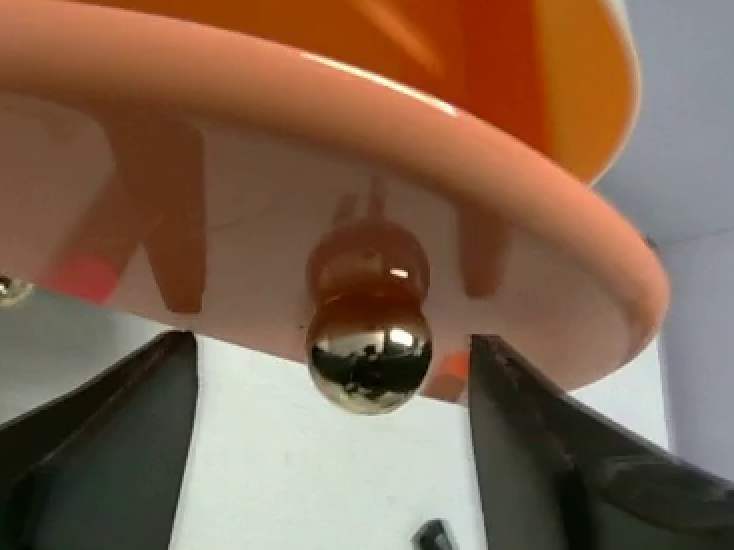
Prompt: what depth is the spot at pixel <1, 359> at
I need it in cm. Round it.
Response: approximately 30 cm

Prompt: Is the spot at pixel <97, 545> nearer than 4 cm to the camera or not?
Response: nope

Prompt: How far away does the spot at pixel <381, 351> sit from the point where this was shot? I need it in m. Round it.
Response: approximately 0.13 m

